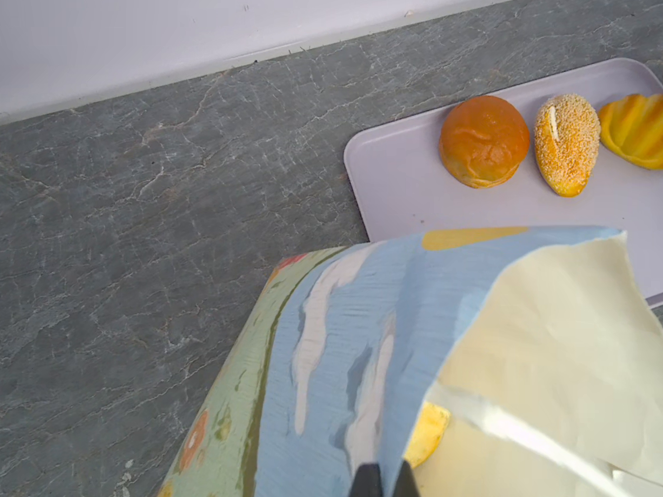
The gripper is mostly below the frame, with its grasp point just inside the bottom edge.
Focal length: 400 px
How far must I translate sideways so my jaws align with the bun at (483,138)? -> 11.4 centimetres to the right
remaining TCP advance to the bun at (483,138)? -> 34.5 centimetres
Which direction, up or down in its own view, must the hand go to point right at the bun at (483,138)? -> up
